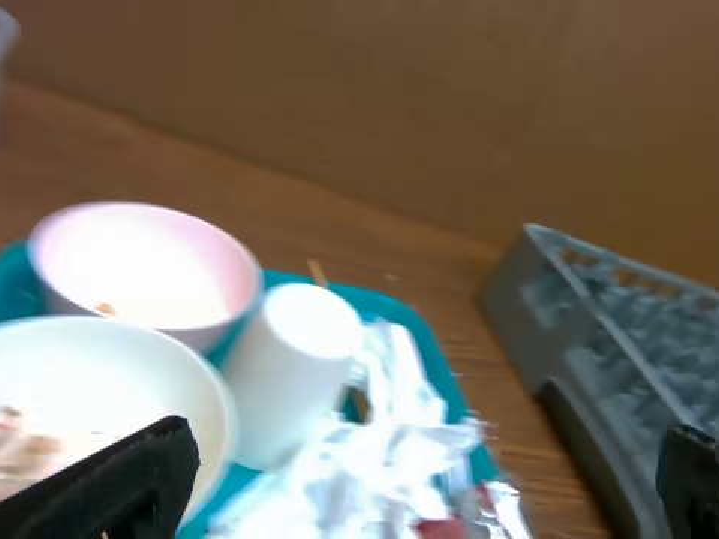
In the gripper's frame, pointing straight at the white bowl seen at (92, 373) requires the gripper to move down.
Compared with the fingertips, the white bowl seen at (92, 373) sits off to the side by 6.4 inches to the left.
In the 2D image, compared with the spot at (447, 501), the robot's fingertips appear higher.
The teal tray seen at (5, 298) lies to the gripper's left.
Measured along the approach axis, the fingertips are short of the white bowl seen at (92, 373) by 4.6 inches.
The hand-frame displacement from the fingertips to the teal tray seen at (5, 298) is 9.2 inches to the left, 2.3 inches down and 6.3 inches forward.
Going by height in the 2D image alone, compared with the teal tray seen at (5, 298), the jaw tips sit lower.
